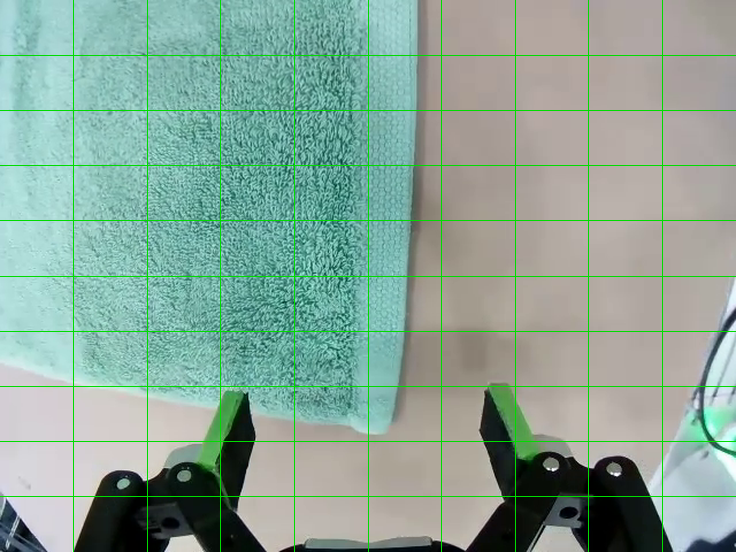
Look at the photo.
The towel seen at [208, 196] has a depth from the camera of 14.0 cm.
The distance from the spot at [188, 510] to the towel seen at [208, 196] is 10.4 cm.
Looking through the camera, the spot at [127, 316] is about 16.6 cm away.
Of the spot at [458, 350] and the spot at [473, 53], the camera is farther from the spot at [458, 350].
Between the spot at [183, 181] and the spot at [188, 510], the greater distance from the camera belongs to the spot at [183, 181].
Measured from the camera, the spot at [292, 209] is 13.8 cm away.
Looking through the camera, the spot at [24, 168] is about 14.5 cm away.
